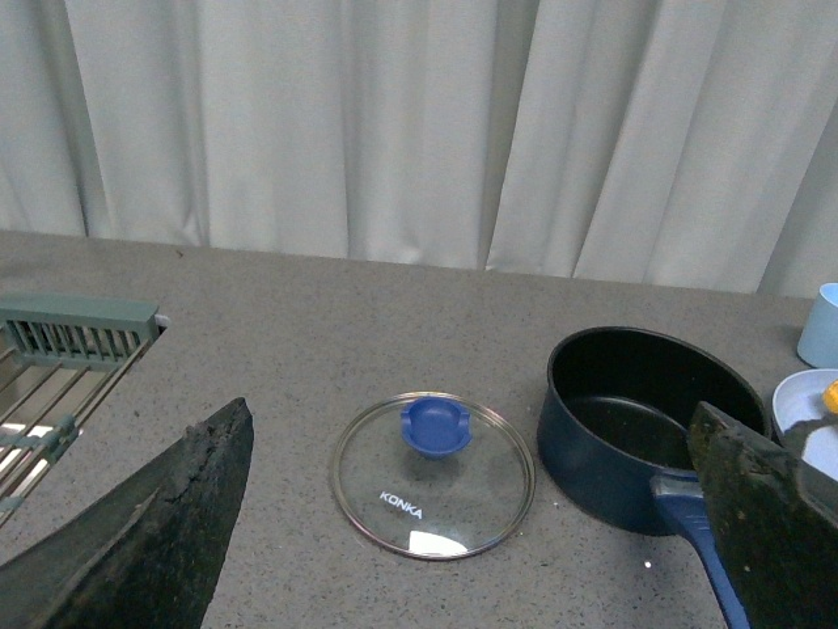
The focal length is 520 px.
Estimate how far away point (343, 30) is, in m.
0.598
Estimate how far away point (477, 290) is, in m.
0.699
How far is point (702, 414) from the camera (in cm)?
9.7
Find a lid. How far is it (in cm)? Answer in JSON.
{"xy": [432, 476], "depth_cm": 43.5}
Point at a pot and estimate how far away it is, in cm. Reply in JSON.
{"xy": [655, 419], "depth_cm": 50.2}
